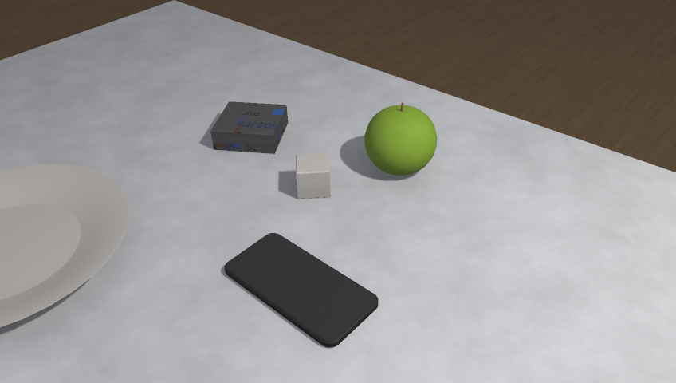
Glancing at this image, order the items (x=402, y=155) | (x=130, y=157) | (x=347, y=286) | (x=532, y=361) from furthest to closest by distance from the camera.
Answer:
(x=130, y=157) → (x=402, y=155) → (x=347, y=286) → (x=532, y=361)

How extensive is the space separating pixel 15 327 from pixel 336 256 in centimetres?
29.3

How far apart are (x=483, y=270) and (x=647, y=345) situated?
0.147 metres

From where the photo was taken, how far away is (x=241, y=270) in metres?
0.541

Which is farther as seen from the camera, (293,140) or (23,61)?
(23,61)

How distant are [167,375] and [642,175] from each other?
21.53 inches

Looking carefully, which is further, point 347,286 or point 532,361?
point 347,286

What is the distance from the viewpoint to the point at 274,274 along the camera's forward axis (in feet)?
1.760

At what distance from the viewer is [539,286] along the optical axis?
0.528 meters

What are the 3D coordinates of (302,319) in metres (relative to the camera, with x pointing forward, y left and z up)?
(0.493, 0.030, -0.109)

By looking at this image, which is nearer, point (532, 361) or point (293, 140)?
point (532, 361)

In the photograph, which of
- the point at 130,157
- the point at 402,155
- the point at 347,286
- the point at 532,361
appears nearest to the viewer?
the point at 532,361

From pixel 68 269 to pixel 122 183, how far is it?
147 mm

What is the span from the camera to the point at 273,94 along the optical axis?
82.9cm

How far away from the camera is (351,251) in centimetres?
56.9

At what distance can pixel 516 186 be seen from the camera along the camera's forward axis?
646 mm

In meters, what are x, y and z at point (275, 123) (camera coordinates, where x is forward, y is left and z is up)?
(0.712, 0.077, 0.084)

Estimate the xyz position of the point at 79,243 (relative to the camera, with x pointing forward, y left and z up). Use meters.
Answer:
(0.582, 0.261, -0.053)

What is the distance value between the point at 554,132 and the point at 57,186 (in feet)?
1.966

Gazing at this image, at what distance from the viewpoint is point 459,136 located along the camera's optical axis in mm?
731

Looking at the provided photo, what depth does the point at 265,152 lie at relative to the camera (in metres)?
0.708

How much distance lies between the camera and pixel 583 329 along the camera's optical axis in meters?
0.488

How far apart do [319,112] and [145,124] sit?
23.4cm
